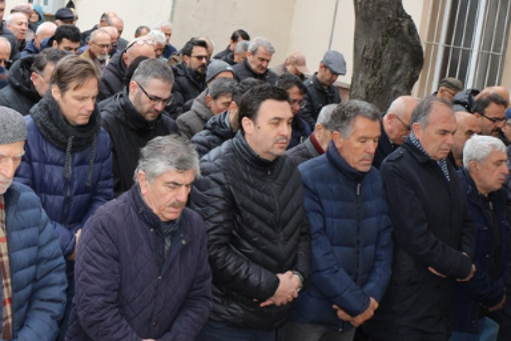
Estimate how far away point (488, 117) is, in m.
7.824
